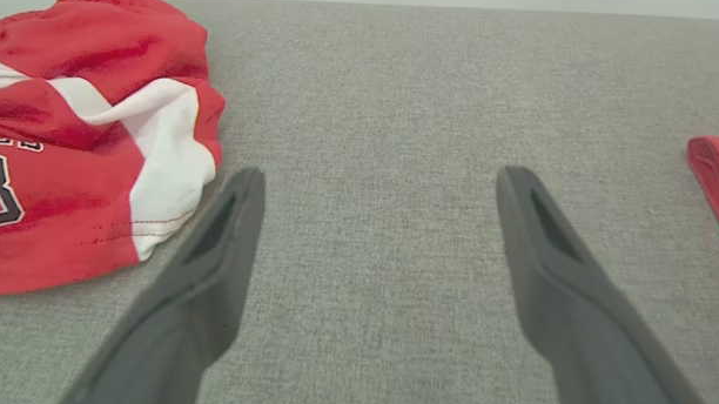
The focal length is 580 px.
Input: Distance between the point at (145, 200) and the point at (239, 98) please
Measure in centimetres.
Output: 10.9 centimeters
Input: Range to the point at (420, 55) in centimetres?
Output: 35.5 centimeters
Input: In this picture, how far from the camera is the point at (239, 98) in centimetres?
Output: 31.6 centimeters
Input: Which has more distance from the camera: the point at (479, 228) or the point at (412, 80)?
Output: the point at (412, 80)
